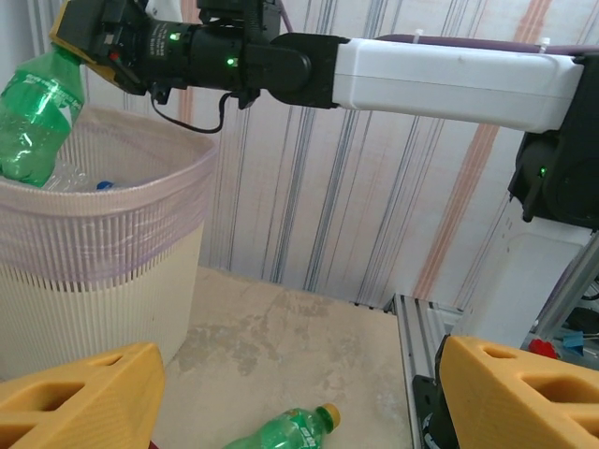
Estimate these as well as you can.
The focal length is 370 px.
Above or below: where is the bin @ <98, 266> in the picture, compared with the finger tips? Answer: Above.
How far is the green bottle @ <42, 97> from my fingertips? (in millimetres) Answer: 358 mm.
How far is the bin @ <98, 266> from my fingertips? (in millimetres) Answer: 283 mm.
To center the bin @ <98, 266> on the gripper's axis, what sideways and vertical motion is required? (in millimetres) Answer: Left 175 mm, down 102 mm.
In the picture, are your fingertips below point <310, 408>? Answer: No.
